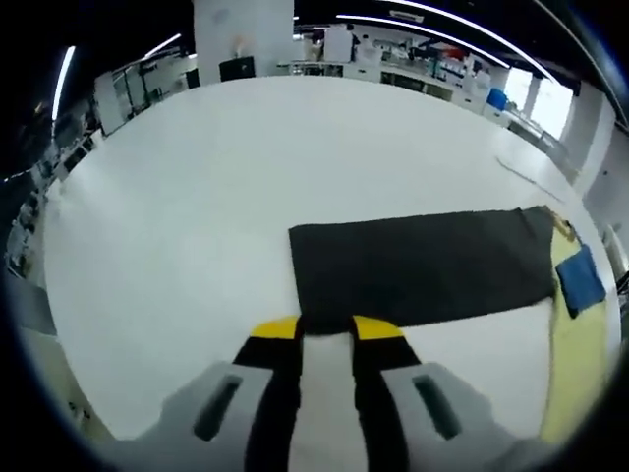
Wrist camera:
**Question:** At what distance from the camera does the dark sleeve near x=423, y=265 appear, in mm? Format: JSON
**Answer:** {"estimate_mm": 158}

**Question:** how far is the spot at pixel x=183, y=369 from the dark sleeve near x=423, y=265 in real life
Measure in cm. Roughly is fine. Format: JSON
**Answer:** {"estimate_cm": 20}

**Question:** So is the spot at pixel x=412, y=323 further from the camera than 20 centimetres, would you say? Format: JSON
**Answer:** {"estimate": false}

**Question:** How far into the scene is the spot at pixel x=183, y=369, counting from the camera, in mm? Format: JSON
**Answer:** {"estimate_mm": 97}

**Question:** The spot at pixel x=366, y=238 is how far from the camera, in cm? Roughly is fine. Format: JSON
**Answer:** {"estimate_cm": 17}

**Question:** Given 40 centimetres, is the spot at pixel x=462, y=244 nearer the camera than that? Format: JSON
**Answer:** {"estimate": true}

